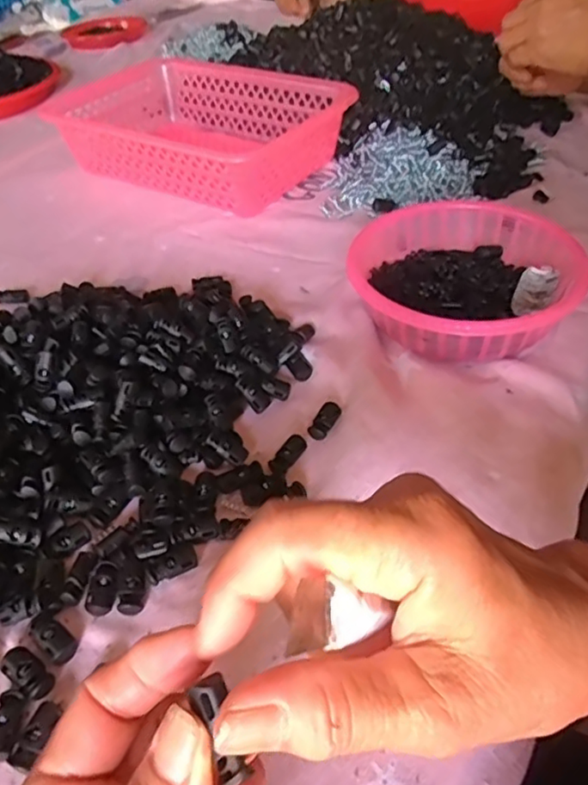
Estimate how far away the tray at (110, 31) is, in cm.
110.1
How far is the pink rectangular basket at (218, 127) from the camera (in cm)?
68.3
